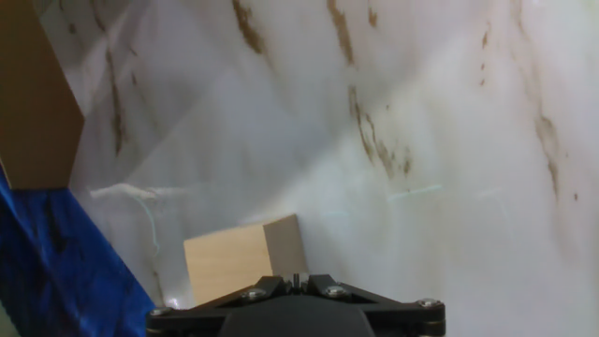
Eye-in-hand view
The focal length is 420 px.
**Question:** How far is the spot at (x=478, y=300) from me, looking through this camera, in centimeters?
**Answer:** ~27.3 cm.

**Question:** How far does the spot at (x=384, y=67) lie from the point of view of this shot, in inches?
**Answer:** ~11.7 in.

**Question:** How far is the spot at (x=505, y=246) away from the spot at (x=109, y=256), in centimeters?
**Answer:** ~31.6 cm.

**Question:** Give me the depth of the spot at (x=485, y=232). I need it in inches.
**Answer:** ~10.7 in.

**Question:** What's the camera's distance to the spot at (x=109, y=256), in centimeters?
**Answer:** ~37.3 cm.

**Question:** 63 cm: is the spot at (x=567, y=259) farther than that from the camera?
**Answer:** No.

